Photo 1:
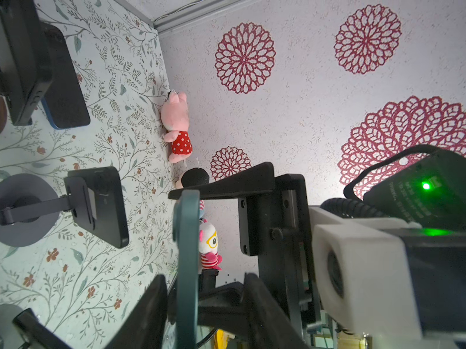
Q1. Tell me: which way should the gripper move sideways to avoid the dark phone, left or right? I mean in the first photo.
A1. Right.

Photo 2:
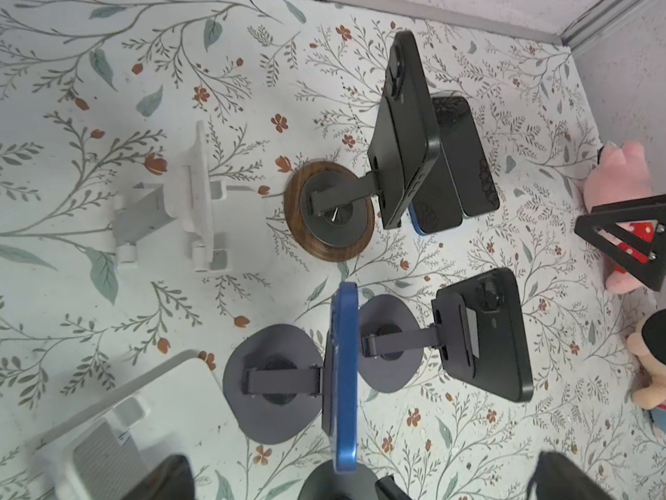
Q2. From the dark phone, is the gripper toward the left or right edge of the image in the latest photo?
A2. Left.

